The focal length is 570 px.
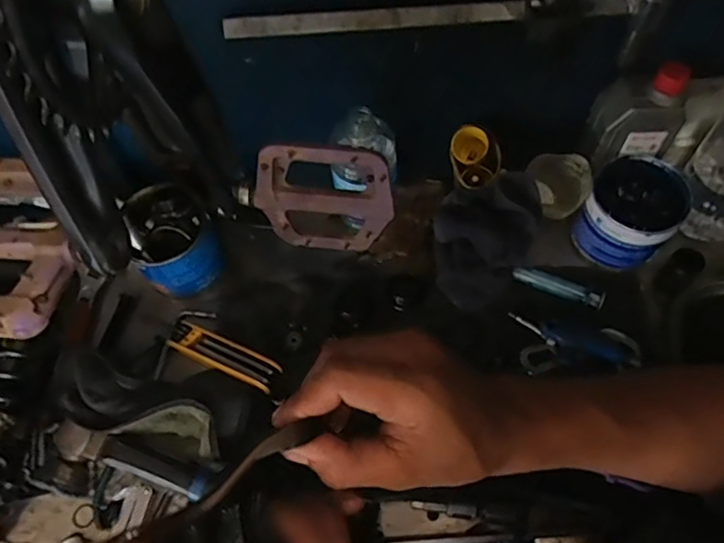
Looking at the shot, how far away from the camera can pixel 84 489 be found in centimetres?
55.9

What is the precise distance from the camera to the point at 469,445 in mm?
290

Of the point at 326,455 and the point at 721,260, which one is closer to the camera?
the point at 326,455

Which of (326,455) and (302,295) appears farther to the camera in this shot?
(302,295)

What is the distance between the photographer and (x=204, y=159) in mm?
348

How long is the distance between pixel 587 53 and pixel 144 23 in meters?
0.419

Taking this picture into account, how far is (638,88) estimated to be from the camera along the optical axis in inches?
23.32

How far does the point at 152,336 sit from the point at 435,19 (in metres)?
0.448

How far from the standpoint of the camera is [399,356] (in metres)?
0.292

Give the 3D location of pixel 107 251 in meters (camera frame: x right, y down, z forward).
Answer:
(-0.139, -0.011, 0.314)

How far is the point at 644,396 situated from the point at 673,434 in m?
0.027

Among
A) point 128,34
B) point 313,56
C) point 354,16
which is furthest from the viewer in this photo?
point 313,56

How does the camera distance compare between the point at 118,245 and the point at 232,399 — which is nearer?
the point at 118,245

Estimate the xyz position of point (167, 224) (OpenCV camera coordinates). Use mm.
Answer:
(-212, -51, 627)

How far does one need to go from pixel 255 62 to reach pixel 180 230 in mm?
192

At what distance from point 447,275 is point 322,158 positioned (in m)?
0.295

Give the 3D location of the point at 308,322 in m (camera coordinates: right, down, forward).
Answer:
(-0.060, 0.058, 0.643)

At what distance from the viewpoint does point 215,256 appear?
0.662 m

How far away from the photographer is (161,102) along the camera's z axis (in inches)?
11.52

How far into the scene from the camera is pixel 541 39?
0.519 metres

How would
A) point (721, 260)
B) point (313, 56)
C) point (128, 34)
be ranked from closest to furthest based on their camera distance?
point (128, 34) → point (313, 56) → point (721, 260)

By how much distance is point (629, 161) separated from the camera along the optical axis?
62.8 centimetres

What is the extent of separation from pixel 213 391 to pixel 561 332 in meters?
0.366
